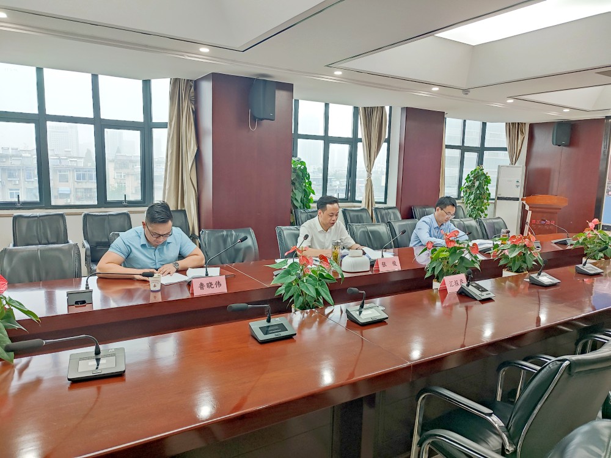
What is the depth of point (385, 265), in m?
3.438
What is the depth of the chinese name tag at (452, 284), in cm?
294.0
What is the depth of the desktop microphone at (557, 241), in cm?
510.7
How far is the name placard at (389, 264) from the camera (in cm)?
348.4
